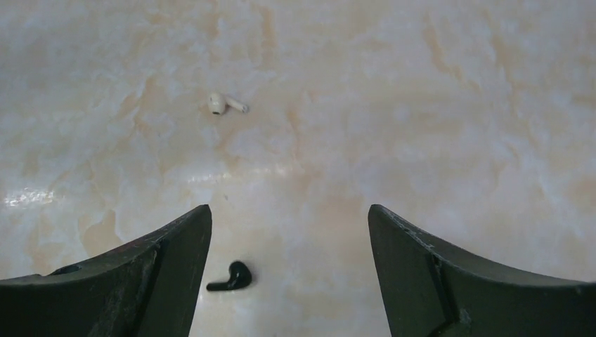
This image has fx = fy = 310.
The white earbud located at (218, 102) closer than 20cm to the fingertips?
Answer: yes
